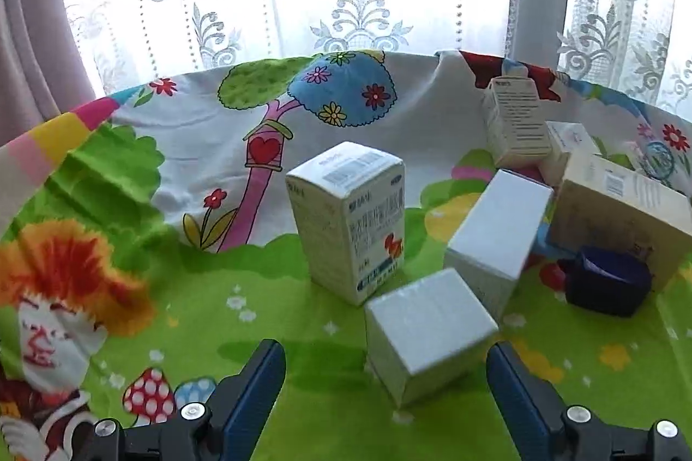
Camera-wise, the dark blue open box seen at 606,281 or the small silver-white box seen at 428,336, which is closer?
the small silver-white box
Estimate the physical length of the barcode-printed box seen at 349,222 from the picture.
around 3.2 inches
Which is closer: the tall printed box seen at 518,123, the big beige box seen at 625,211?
the big beige box
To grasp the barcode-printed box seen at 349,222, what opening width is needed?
around 2.1 inches
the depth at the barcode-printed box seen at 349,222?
around 5.4 inches
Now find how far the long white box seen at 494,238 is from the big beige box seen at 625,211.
around 3.5 inches
